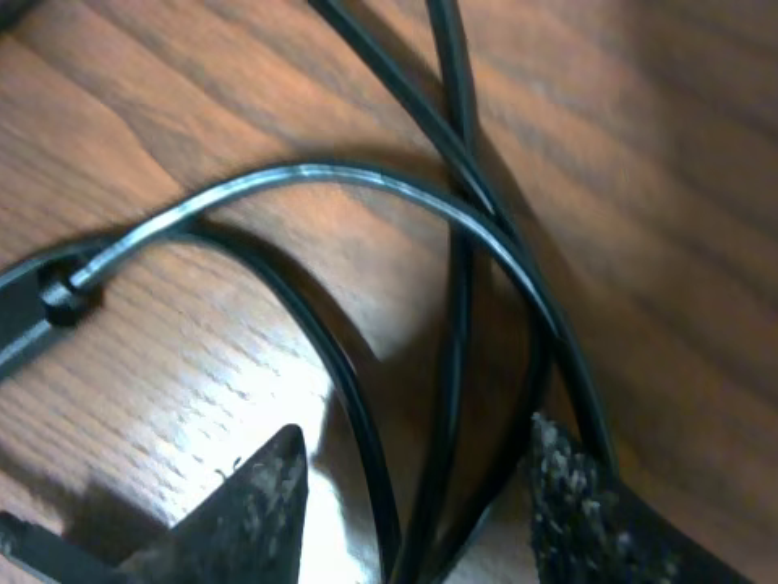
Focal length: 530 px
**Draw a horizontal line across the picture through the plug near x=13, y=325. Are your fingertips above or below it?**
Below.

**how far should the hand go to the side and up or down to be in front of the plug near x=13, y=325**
82 mm to the left and 19 mm up.

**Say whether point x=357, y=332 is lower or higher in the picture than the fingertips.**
Higher.

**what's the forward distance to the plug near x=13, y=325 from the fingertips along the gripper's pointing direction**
About 23 mm.

